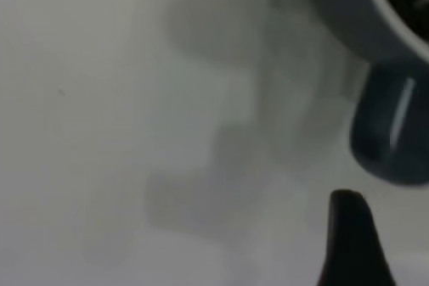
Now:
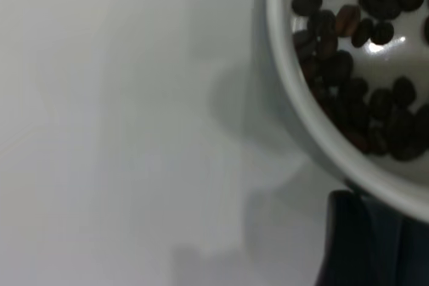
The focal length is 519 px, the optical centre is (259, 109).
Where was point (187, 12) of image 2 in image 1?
out of view
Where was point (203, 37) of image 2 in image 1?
out of view
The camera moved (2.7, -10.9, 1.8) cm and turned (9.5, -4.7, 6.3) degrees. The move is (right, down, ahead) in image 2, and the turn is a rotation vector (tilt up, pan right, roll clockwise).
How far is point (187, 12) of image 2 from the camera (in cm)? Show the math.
Match in image 1: out of view, so can't triangulate
Estimated depth ~ 18.9 cm
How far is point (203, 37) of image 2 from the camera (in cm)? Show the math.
Match in image 1: out of view, so can't triangulate
Estimated depth ~ 18.8 cm
